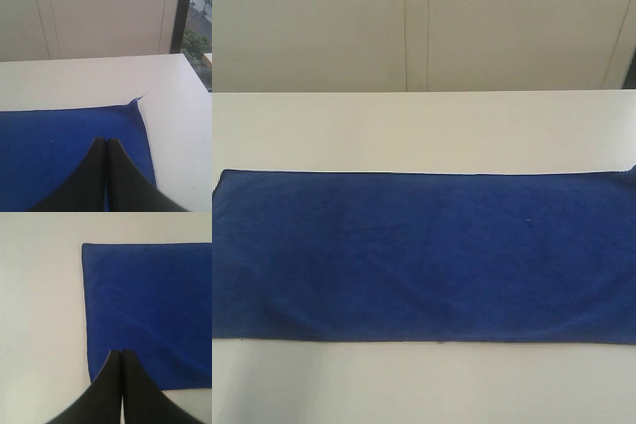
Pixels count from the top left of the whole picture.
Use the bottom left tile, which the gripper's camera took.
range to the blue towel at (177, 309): 36.5 centimeters
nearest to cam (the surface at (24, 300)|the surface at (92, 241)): The surface at (24, 300)
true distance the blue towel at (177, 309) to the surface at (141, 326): 7.2 centimeters
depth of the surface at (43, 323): 35.5 centimeters
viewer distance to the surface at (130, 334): 34.3 centimeters
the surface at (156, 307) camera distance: 36.7 centimeters
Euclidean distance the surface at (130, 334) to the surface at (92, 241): 22.5 centimeters
